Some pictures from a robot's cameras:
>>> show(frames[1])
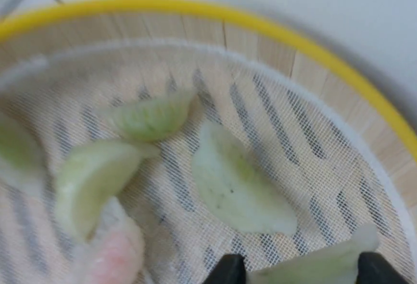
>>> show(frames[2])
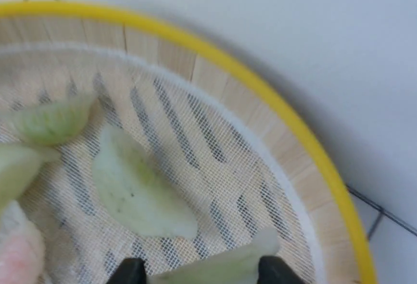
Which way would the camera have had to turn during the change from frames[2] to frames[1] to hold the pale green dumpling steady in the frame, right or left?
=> Right
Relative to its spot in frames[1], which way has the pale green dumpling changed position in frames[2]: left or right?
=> Left
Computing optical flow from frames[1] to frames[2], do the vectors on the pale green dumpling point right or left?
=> Left
